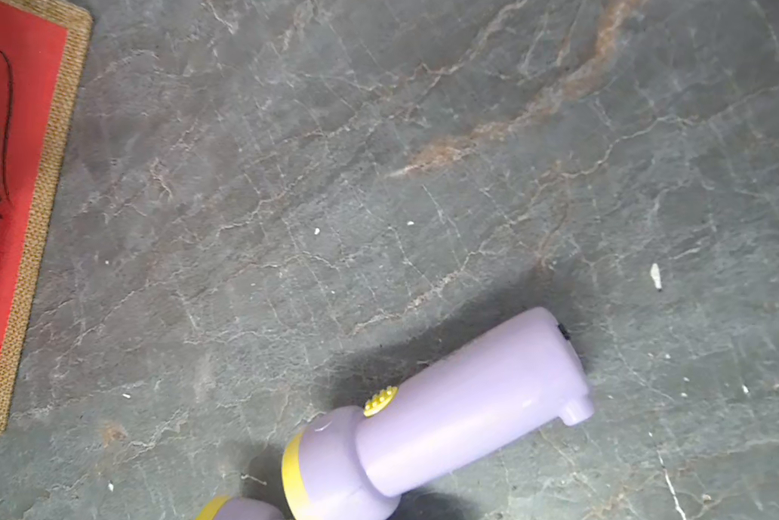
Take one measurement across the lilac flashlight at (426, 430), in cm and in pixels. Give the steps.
Physical size ≈ 12.0 cm
Edge pixels: (288, 502), (576, 354)
Size in the image = √((576 - 288)² + (502 - 354)²) = 324 px
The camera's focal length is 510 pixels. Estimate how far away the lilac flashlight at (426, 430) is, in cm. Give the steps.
Distance = focal length · physical size / size in the image = 510 · 12.0 / 324 = 18.9 cm
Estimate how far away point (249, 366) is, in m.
0.26
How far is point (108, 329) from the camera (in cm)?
29.2
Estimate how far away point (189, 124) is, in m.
0.27
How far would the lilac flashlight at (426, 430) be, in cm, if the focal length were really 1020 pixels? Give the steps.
Distance = focal length · physical size / size in the image = 1020 · 12.0 / 324 = 37.8 cm
